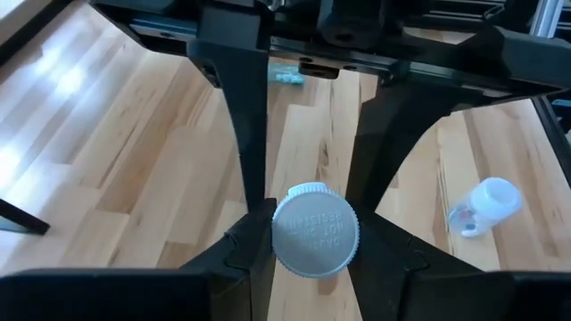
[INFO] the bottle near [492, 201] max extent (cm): 7.2
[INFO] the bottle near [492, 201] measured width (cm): 3.3
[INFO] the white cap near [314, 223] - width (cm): 2.5
